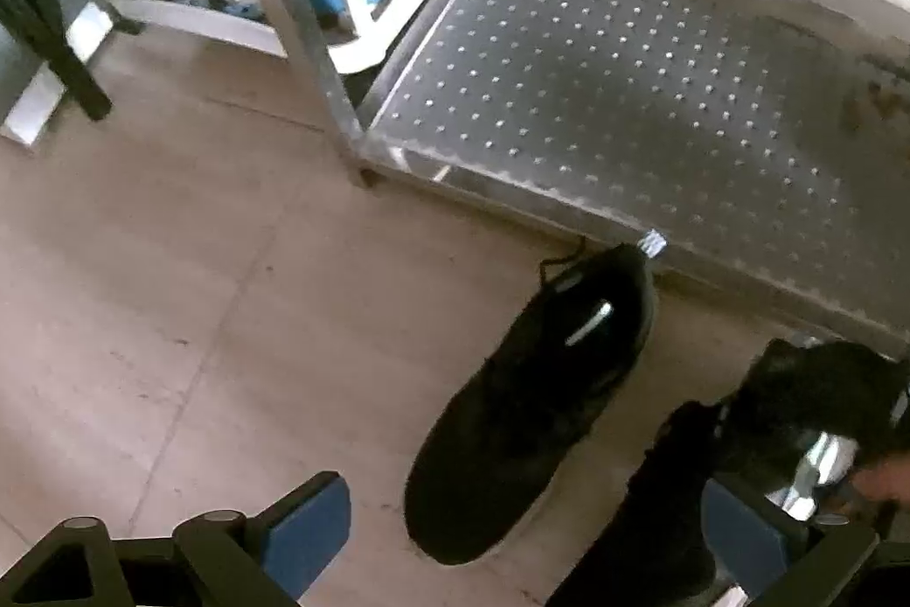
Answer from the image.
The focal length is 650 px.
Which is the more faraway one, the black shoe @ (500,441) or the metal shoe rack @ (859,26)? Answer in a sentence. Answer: Given the black shoe @ (500,441) and the metal shoe rack @ (859,26), the farther one from the lens is the black shoe.
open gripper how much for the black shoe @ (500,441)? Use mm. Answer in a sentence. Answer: The real width of the black shoe @ (500,441) is roughly 76 millimetres.
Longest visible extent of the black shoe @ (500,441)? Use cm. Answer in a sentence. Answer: In real life, the black shoe @ (500,441) is about 23.7 centimetres long.
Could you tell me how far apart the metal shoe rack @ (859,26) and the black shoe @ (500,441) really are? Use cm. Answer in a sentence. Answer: The direct distance between the metal shoe rack @ (859,26) and the black shoe @ (500,441) works out to 30.2 centimetres.
